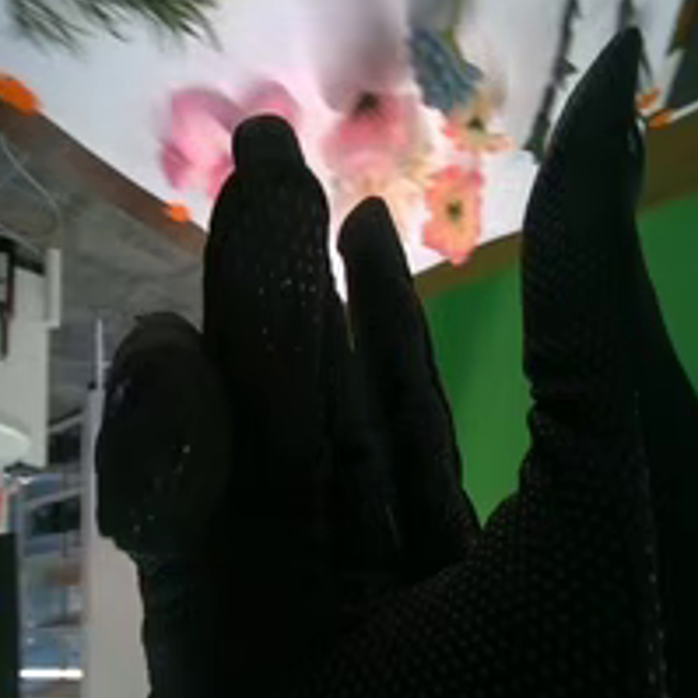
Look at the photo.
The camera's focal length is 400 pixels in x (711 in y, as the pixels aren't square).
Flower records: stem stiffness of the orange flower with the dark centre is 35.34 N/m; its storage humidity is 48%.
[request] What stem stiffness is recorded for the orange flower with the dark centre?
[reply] 35.34 N/m
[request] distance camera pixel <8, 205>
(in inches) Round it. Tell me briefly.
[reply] Somewhere near 64 inches.
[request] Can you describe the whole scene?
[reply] Dark, textured fingers fill the foreground, reaching towards pink, orange and bluish flowers on a bright white surface. A vivid green area is on the right, and a blurry grey room with shelf-like structures is on the left.
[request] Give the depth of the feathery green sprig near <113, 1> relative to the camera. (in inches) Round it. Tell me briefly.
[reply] 6 inches from the camera.
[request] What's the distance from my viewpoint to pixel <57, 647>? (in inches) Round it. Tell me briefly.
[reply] 136 inches or so.
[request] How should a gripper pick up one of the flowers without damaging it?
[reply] Gently, avoiding crushing the petals
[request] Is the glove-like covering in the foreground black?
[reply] Yes, it is black
